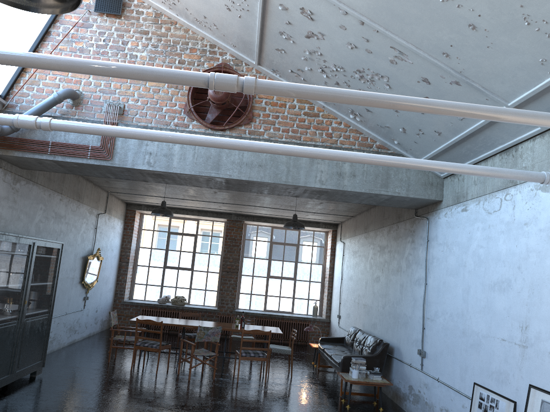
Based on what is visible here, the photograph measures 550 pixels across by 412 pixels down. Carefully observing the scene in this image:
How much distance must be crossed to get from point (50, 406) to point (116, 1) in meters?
6.03

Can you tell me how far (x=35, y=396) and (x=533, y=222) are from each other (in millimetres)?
6964

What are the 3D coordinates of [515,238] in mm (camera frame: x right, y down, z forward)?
(2661, 360, 5274)

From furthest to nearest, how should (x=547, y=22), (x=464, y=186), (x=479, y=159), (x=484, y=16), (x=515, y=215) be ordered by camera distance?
(x=464, y=186), (x=479, y=159), (x=515, y=215), (x=484, y=16), (x=547, y=22)

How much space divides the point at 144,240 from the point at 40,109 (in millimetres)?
9446

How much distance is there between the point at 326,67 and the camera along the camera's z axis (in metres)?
6.26

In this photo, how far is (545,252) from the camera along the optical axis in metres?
4.72

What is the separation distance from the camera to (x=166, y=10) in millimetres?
7384

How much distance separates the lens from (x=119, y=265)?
15.0 meters

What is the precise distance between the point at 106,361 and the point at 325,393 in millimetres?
4466

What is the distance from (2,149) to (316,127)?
15.3ft

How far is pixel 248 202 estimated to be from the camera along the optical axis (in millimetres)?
12644

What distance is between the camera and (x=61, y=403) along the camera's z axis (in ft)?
21.9

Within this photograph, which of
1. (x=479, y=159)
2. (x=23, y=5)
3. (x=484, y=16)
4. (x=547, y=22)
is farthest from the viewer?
(x=479, y=159)

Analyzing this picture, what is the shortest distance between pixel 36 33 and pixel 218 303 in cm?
985

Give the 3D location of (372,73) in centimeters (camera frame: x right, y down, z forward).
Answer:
(118, -161, 577)

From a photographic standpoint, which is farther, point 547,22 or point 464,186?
point 464,186

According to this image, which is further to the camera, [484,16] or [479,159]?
[479,159]

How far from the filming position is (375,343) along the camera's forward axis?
8945 millimetres

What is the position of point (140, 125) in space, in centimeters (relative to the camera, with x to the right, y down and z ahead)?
(-201, -121, 716)

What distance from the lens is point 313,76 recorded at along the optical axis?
672cm

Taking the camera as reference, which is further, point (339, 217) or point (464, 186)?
point (339, 217)

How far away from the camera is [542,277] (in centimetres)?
473
